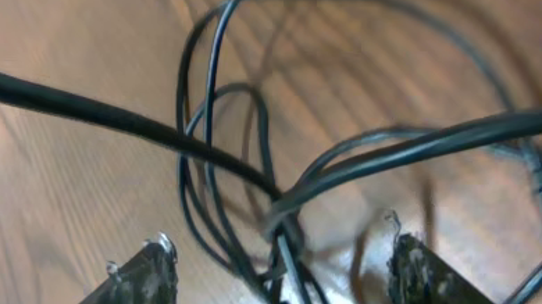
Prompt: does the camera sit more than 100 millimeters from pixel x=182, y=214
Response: Yes

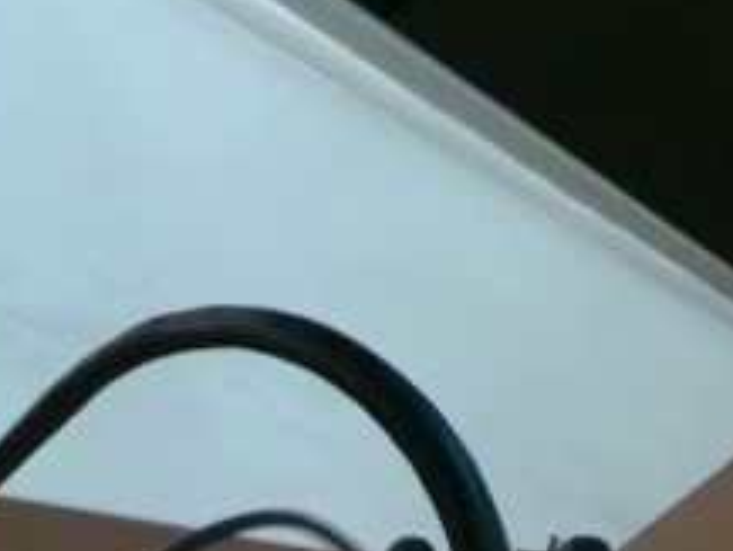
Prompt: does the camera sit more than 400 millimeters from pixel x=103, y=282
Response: Yes

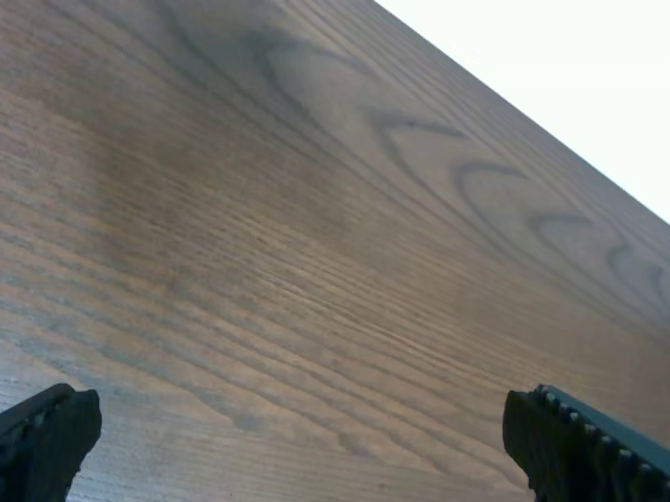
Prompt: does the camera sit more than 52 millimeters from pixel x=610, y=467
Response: Yes

